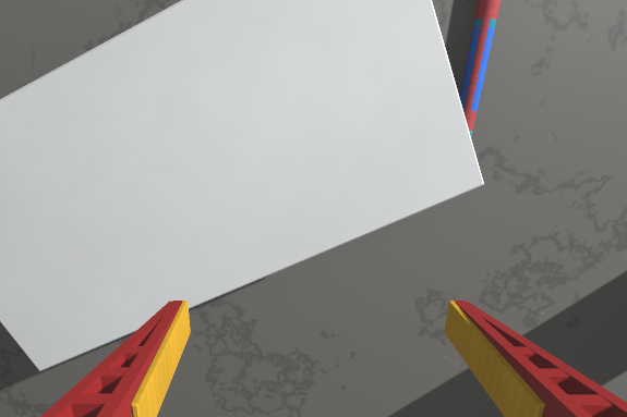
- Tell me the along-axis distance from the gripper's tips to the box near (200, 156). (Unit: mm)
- Roughly 50 millimeters
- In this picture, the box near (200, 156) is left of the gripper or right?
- Left
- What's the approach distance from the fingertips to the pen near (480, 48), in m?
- Roughly 0.100 meters
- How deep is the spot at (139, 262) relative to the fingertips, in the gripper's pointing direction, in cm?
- Roughly 5.0 centimeters
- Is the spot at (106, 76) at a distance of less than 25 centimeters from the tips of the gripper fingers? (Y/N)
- Y
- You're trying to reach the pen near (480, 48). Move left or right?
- Right
